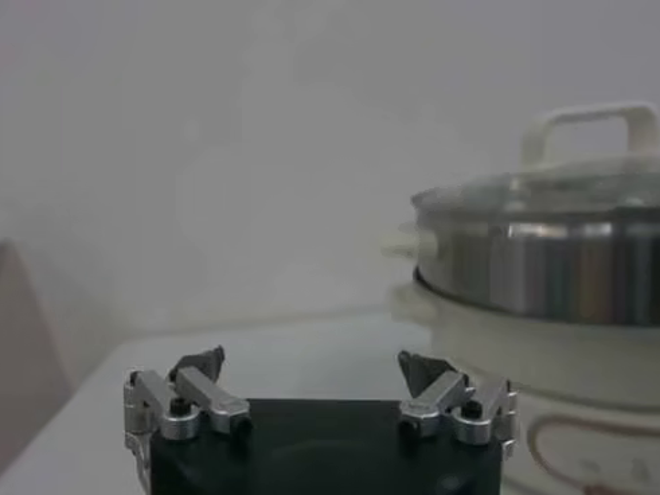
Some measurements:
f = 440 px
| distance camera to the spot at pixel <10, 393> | 0.75 meters |
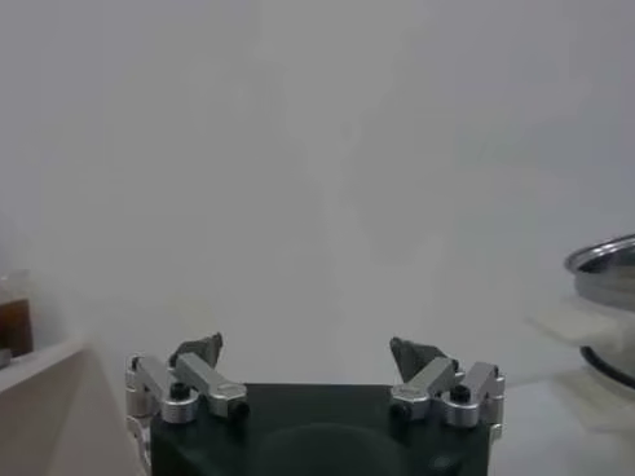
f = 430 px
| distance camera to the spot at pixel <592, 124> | 0.63 meters |
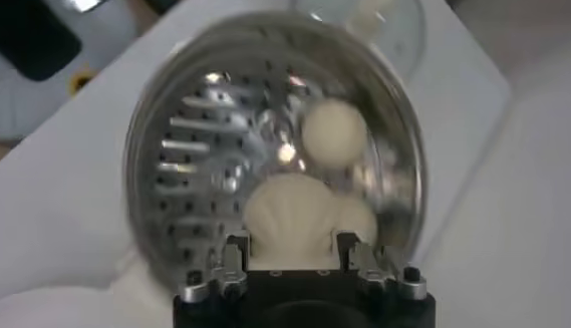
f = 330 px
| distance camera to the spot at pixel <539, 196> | 0.54 meters |
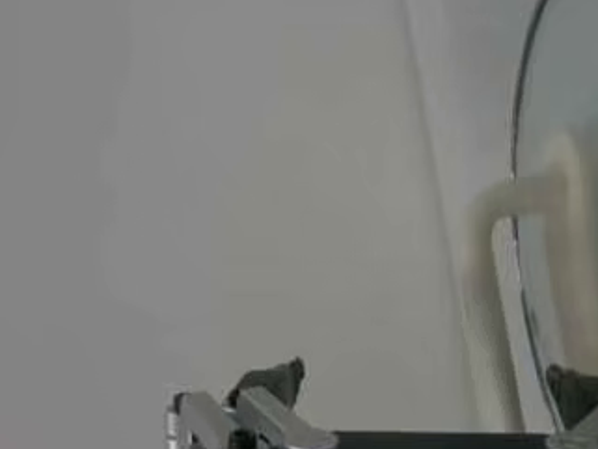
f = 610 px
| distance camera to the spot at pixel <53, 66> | 0.64 meters |
